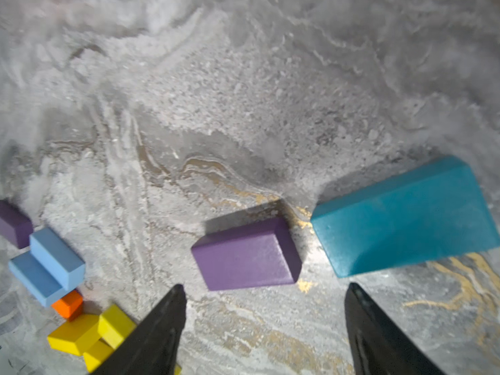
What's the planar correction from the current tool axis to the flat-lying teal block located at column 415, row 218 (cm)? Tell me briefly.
The gripper should go 5 cm right and 3 cm up.
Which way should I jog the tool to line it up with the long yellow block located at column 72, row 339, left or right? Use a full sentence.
The long yellow block located at column 72, row 339 lies to the gripper's left.
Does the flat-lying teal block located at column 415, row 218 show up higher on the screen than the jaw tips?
Yes.
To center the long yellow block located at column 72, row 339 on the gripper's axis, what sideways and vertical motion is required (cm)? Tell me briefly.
It's 19 cm left and 15 cm down.
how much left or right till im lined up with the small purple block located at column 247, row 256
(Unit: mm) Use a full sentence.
The left-right offset of the small purple block located at column 247, row 256 with respect to the end effector is 12 mm left.
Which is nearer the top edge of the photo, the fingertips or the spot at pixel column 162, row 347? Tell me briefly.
The fingertips are nearer the top of the photo than the spot at pixel column 162, row 347.
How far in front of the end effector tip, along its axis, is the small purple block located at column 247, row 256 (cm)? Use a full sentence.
In the gripper's forward direction, the gap from the tips to the small purple block located at column 247, row 256 measures 3 cm.
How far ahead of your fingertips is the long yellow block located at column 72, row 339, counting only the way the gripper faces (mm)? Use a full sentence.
Measured along the approach axis, the fingertips are short of the long yellow block located at column 72, row 339 by 64 mm.
